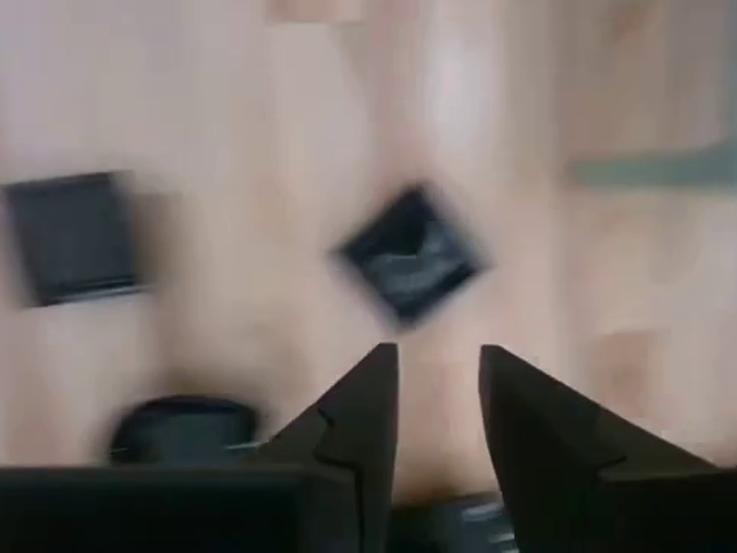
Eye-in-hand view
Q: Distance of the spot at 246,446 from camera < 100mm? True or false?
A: false
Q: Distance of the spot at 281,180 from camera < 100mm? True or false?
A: false
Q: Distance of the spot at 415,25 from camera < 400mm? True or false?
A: true
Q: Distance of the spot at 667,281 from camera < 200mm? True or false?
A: false
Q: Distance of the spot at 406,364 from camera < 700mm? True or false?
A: true
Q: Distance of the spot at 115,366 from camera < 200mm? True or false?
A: false
